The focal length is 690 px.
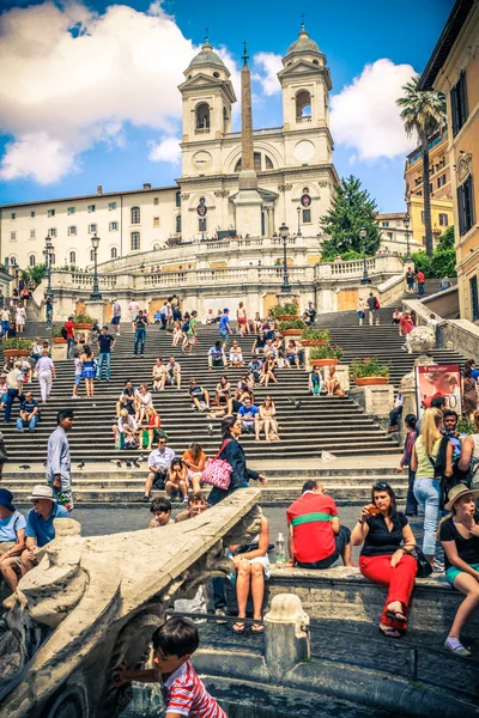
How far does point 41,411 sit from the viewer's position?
1931cm

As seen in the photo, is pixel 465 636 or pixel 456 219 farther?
pixel 456 219

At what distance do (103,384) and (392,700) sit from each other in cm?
1757

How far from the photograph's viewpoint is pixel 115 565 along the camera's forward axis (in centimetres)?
402

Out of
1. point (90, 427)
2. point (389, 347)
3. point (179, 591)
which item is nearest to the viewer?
point (179, 591)

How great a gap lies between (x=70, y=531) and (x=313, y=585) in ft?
9.06

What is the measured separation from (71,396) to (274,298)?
20.6 metres

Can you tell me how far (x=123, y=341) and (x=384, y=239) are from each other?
37014mm

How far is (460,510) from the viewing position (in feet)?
18.2

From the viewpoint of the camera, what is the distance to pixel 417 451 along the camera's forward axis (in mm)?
7801

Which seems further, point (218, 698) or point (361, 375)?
point (361, 375)

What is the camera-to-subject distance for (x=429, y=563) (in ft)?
20.9

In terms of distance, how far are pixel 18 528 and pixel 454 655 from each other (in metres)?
3.87

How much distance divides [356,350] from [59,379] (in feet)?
33.7

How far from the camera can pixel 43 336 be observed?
31812mm

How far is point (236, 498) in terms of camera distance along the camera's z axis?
5.61 m

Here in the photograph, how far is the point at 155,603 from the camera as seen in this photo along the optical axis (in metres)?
4.25

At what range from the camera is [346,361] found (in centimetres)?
2292

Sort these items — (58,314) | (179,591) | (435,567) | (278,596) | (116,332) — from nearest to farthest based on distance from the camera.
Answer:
(179,591), (278,596), (435,567), (116,332), (58,314)

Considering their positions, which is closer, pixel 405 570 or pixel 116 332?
pixel 405 570

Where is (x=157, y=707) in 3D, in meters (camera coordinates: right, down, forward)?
(-0.60, 2.56, 5.09)

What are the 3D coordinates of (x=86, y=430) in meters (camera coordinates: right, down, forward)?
(-3.85, 1.80, 17.50)

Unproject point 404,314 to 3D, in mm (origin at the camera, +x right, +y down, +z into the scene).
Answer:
(6576, -1793, 27688)
